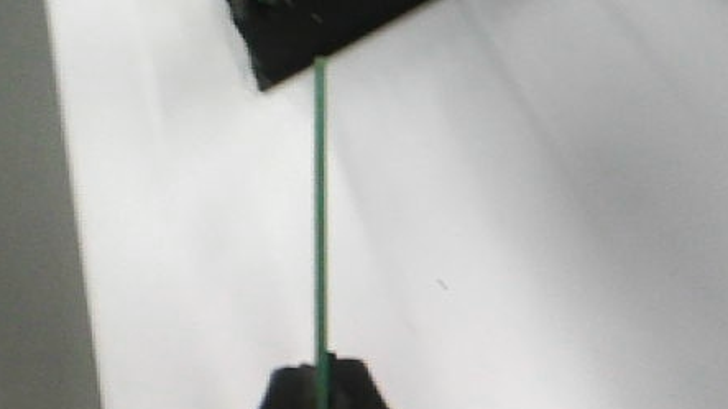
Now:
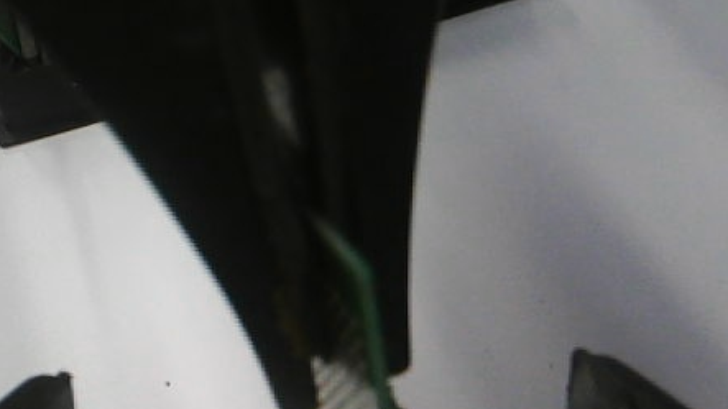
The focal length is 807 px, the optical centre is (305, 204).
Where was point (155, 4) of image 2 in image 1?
moved
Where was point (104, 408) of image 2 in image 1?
[385, 317]
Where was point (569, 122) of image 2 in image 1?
out of view
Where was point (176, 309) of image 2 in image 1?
[442, 213]
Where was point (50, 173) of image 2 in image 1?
[306, 106]
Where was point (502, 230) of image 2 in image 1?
out of view
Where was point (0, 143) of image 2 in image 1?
[261, 89]
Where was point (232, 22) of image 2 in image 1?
moved
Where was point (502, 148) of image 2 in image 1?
out of view
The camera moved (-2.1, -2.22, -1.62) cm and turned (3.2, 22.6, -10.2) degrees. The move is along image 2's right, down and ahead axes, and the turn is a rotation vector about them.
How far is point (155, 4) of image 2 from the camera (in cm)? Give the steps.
In image 1: it moved, so can't triangulate
Estimated depth ≈ 6.7 cm
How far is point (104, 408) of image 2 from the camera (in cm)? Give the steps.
In image 1: (385, 317)
Lens distortion: small
Without the rotation = (385, 317) rotated by (-3.2, -22.6, 10.2) degrees = (33, 353)
Parallax in x = 33 - 104 = -71 px
Pixels from centre = 33 - 305 = -272 px
Depth = (focal length × move right - pixels from centre × move ahead) / parallax = (807 × (-2.1) - (-272) × (-1.62)) / (-71) = (-1694.7 - 440.64) / (-71) = -2135.34 / (-71) = 30.1 cm
